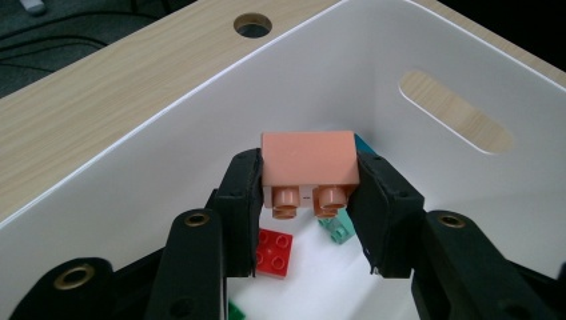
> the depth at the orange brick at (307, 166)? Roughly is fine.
It's roughly 3 in from the lens.
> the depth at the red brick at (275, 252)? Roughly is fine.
It's roughly 9 in from the lens.
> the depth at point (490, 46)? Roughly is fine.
It's roughly 6 in from the lens.
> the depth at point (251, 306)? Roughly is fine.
It's roughly 9 in from the lens.
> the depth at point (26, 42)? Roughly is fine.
It's roughly 45 in from the lens.
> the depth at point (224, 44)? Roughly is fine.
It's roughly 14 in from the lens.
